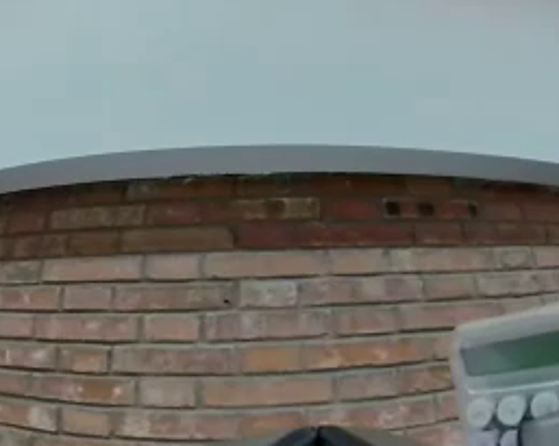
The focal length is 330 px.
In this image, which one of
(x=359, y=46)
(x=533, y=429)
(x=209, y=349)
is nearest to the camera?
(x=533, y=429)

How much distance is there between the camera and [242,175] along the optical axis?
68.9cm

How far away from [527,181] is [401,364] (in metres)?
0.51

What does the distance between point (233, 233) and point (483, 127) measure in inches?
21.21

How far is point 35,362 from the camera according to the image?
54.2 cm

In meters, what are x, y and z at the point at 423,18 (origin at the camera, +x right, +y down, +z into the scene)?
(0.337, -0.514, 0.711)

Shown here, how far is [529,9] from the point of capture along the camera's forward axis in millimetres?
792

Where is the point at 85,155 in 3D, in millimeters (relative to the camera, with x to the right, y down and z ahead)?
(-343, -126, 552)

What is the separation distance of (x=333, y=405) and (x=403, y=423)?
13.3 centimetres

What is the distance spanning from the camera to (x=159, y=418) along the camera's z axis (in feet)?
1.65

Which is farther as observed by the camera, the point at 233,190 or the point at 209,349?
the point at 233,190

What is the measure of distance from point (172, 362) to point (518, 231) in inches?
30.68

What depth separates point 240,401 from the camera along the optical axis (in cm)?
51.5

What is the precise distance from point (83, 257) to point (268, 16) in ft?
2.12

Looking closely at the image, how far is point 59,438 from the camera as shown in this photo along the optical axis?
0.48 metres

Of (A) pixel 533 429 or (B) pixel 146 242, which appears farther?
(B) pixel 146 242

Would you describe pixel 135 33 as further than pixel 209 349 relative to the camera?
Yes

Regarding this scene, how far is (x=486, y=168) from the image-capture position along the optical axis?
59.5 centimetres

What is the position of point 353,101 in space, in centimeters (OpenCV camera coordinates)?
(13.3, -22.8, 58.9)

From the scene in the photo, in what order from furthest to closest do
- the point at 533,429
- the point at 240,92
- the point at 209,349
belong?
the point at 240,92 → the point at 209,349 → the point at 533,429

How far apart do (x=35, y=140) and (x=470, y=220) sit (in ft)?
2.96

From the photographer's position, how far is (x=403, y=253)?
2.030 ft

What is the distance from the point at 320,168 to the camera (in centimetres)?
62.5
